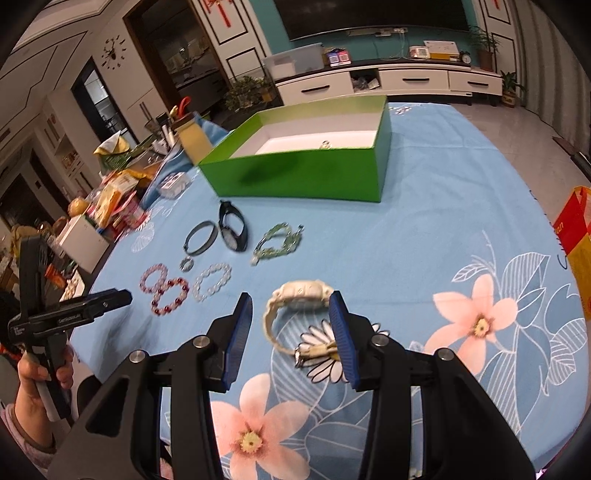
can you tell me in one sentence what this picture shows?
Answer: black gripper jaws reach over a table with a blue floral cloth, where bracelets, watches and an open green box are laid out, with a living room behind and someone's hand holding a black device at the left.
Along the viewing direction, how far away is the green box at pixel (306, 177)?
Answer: Approximately 27 cm.
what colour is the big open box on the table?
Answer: bright green
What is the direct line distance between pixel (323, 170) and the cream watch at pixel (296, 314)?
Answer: Approximately 16 cm.
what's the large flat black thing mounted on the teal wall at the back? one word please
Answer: tv
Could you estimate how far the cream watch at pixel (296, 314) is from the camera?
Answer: Approximately 20 cm.
